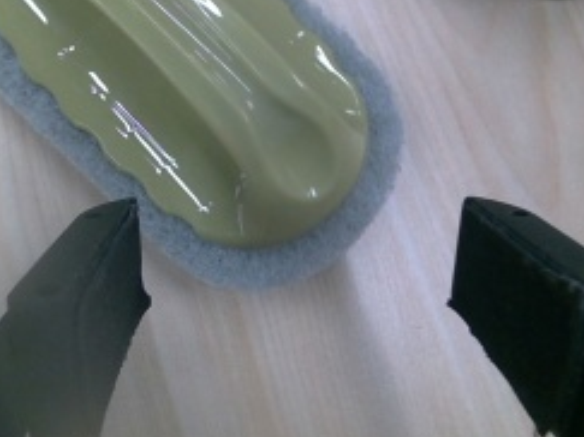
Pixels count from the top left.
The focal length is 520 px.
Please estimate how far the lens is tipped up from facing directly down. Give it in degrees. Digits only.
6
